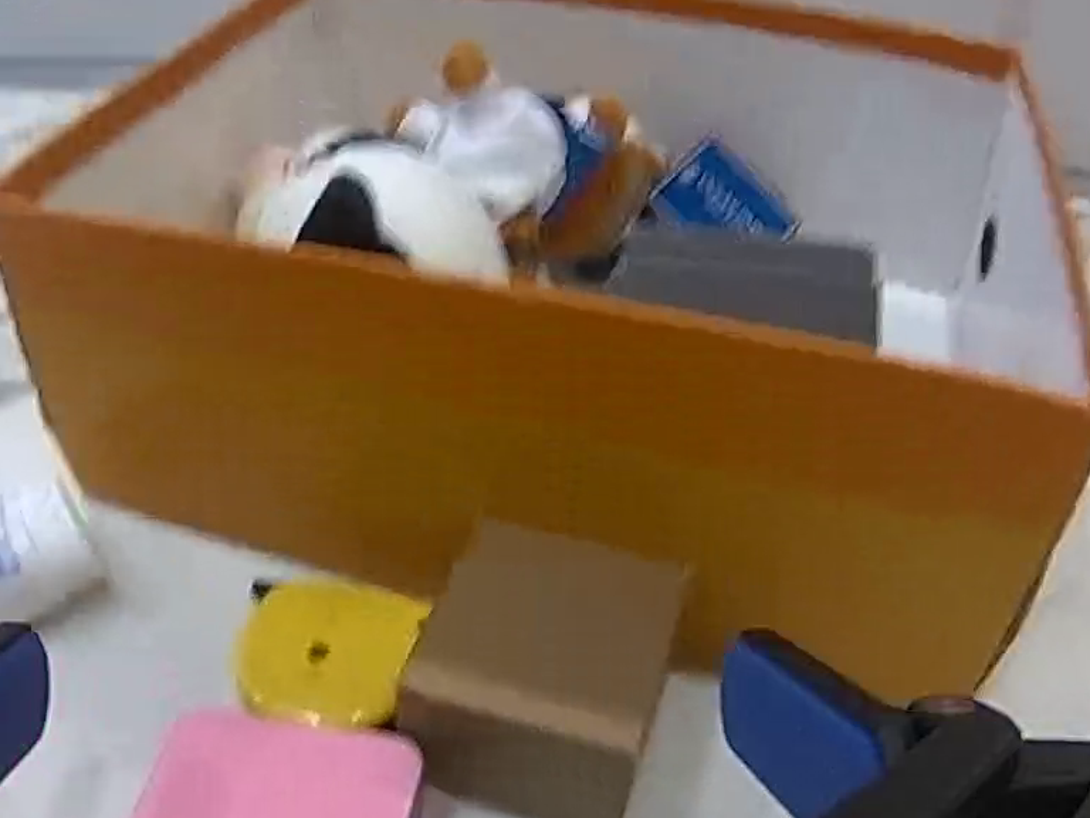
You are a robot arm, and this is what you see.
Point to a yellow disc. x=328, y=642
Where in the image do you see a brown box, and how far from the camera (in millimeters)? x=547, y=671, 234 mm
